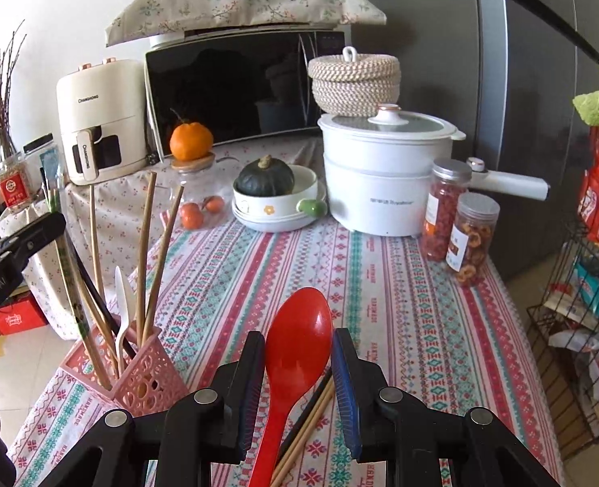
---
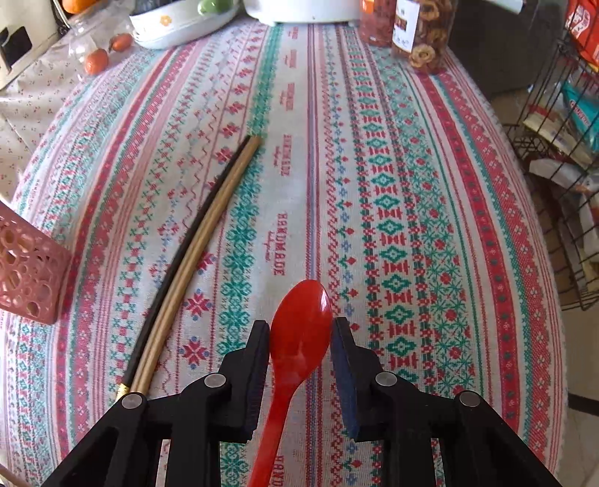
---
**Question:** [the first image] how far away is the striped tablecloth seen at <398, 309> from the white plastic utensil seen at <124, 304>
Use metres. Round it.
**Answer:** 0.31

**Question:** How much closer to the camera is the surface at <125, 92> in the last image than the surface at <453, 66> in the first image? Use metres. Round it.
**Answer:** 0.27

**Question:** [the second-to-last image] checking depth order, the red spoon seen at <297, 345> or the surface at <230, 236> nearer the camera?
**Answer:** red spoon seen at <297, 345>

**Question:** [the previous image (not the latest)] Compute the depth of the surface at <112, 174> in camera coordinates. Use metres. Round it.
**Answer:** 0.61

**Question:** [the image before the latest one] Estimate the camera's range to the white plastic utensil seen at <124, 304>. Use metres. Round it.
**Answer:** 0.21

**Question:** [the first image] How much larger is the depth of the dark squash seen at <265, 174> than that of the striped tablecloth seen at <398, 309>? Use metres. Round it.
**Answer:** 0.14

